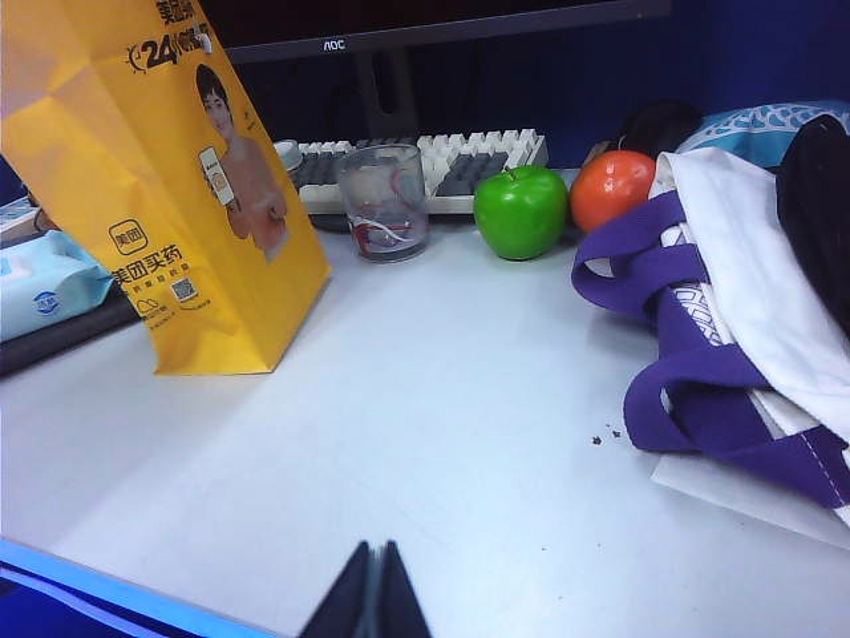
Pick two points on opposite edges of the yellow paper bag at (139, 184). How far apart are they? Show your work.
Actual size ~ 14.7 cm
Edge pixels: (61, 225), (259, 122)
Size in pixels = sqrt((259 - 61)**2 + (225 - 122)**2) = 223 px
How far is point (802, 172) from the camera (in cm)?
40.4
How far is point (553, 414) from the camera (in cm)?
34.6
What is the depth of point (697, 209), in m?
0.372
